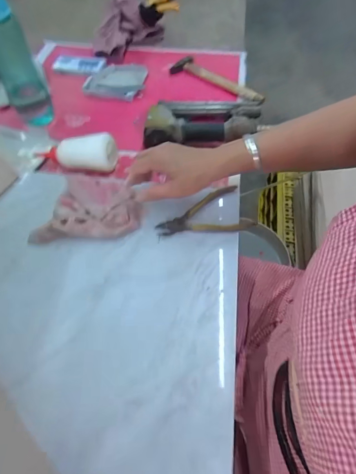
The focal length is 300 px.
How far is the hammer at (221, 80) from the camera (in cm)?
68.9
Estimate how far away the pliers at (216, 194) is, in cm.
46.9
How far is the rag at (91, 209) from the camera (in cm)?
47.5
